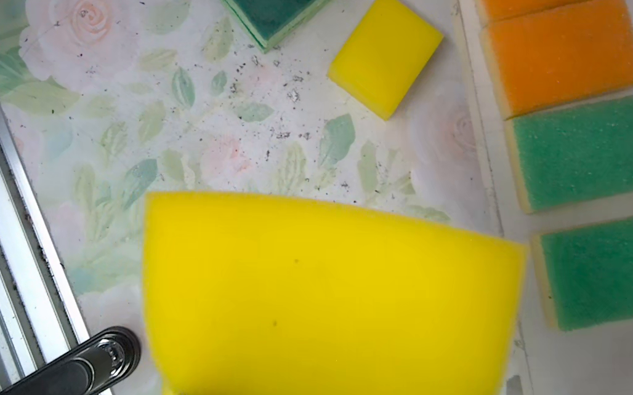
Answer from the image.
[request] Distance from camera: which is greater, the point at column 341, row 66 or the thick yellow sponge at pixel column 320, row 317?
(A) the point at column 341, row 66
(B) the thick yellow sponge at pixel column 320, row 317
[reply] (A)
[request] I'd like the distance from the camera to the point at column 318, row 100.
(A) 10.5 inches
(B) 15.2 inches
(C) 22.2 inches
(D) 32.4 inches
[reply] (B)
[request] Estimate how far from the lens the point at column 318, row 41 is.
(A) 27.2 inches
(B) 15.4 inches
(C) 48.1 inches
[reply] (B)
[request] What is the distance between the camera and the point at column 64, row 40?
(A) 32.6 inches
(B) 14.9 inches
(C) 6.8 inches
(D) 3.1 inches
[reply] (B)
